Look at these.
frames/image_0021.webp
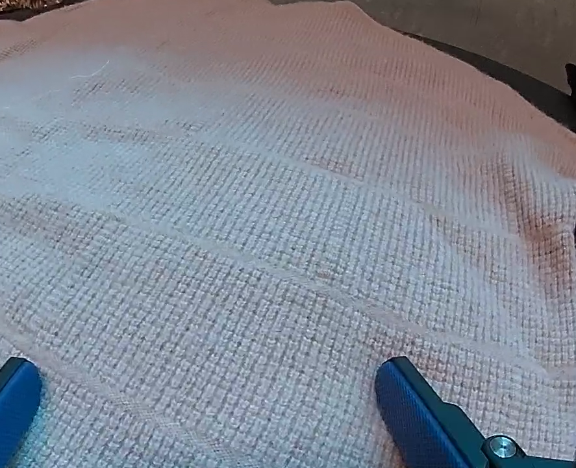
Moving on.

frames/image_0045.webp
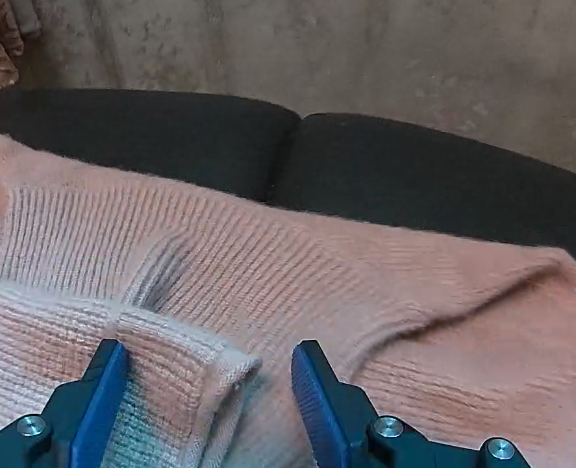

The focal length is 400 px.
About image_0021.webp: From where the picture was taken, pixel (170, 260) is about 135 mm away.
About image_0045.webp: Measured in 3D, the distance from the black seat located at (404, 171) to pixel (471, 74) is 215 mm.
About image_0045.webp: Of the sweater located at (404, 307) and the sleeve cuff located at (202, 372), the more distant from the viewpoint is the sweater.
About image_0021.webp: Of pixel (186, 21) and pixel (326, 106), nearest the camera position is pixel (326, 106).
